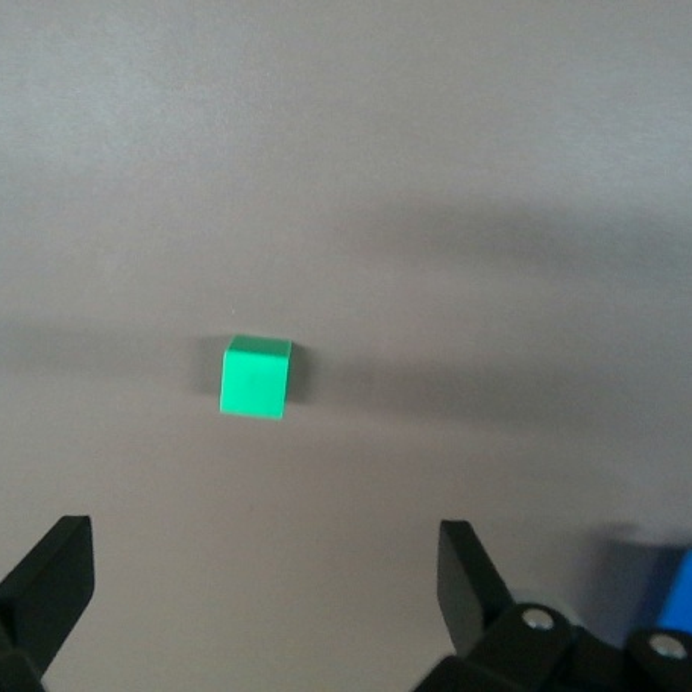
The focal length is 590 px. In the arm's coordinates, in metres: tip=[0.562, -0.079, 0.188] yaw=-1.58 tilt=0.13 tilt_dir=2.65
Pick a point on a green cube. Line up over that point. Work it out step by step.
Green cube: pixel (257, 378)
Spot straight below the gripper: (304, 375)
Error right in the picture ≈ -0.024 m
Error up in the picture ≈ 0.007 m
Picture right, in the arm's axes = (cos(yaw), sin(yaw)) = (cos(-1.58), sin(-1.58)) = (-0.009, -1.000)
Picture up, in the arm's axes = (-sin(yaw), cos(yaw)) = (1.000, -0.009)
Move = error right × picture right + error up × picture up = -0.024 × (-0.009, -1.000) + 0.007 × (1.000, -0.009) = (0.007, 0.024) m
Target = tip + move = (0.562, -0.079) + (0.007, 0.024) = (0.569, -0.055) m
Length of the move = √(0.007² + 0.024²) = 0.025 m
Lined up to begin with (within 0.02 m)? 0.025 ≥ 0.02, so no
